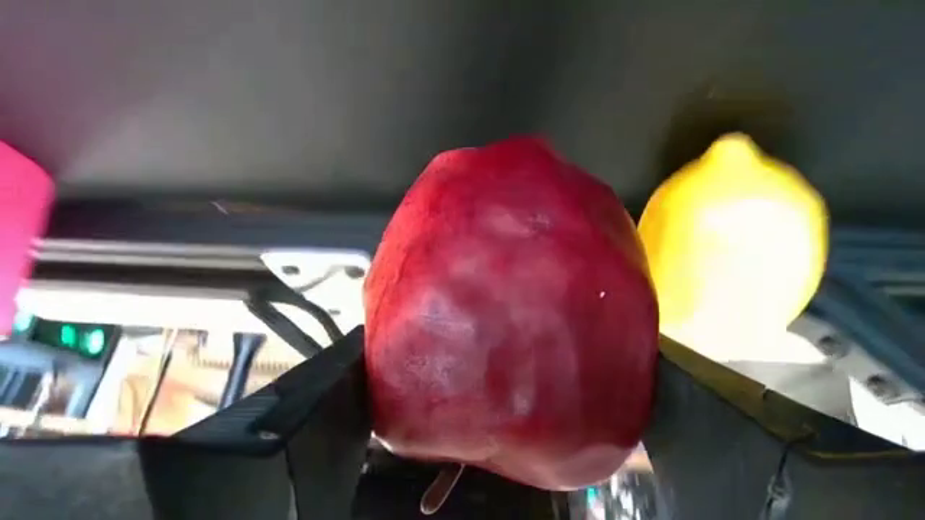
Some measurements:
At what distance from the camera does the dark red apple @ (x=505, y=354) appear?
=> 7.9 cm
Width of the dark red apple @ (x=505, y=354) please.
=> 5.5 cm
